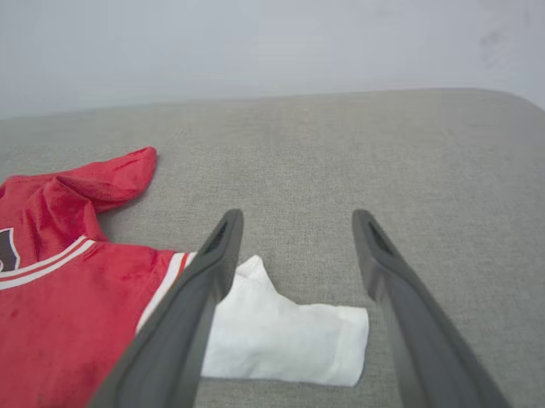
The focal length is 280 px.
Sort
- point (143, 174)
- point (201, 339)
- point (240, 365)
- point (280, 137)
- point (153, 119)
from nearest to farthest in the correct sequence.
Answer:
1. point (201, 339)
2. point (240, 365)
3. point (143, 174)
4. point (280, 137)
5. point (153, 119)

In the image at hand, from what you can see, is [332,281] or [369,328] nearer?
[369,328]

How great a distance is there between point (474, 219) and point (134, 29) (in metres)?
0.623

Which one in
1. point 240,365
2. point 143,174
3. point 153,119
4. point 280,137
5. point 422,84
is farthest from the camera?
point 422,84

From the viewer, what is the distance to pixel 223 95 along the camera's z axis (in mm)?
593

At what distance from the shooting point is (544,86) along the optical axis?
0.488m

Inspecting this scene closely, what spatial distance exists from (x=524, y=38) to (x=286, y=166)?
0.531 meters

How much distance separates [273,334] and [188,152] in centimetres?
23.0

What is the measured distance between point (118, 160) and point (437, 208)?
319mm

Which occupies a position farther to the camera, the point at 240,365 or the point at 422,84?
the point at 422,84

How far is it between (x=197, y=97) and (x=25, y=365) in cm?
54.6

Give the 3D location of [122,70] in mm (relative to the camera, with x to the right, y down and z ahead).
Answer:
(-307, -274, 581)

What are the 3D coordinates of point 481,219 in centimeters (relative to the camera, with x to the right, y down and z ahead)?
(16.9, 1.2, 21.1)

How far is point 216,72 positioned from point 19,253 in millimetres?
464

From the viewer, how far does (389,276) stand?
0.078 m

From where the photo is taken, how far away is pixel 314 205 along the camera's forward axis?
239 millimetres

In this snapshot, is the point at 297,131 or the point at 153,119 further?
the point at 153,119

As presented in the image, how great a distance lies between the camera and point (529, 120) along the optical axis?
304 millimetres

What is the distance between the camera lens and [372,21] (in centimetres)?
46.4

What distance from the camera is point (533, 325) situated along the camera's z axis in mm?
155

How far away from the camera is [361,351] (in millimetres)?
158

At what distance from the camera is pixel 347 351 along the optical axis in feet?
0.515

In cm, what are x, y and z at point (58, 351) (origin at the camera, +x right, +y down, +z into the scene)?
(-12.0, 8.3, 16.1)
